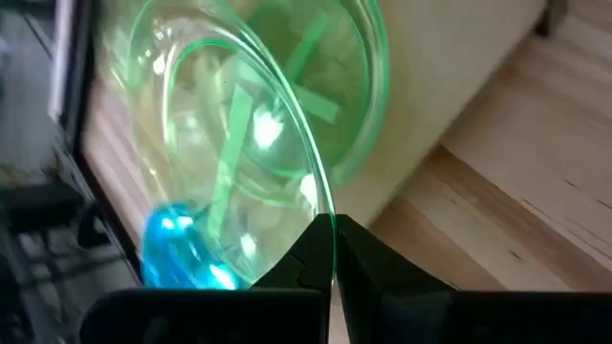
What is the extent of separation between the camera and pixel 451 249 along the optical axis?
20.6 centimetres

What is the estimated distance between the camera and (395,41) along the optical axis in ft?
0.546

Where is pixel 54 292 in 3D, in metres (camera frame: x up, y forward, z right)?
(-1.242, 3.214, -2.662)

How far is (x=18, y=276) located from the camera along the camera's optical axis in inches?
109.97

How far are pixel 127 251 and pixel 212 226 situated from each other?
318mm

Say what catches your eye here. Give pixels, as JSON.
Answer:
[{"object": "lime-green plate", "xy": [239, 143]}]

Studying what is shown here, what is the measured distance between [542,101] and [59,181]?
4.115 metres

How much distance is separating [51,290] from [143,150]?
3.881m

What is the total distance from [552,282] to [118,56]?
0.554m

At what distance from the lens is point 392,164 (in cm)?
17.7

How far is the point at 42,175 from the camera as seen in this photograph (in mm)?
3274

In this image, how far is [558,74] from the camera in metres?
0.161

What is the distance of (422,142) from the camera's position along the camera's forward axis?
16.6 cm

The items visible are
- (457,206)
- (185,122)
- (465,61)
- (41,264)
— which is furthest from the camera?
(41,264)

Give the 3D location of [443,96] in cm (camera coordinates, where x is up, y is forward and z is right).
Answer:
(4.0, 15.6, 6.8)

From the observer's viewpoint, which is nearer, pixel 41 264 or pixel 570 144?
pixel 570 144

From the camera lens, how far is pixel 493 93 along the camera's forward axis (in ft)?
0.591

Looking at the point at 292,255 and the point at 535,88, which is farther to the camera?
the point at 535,88
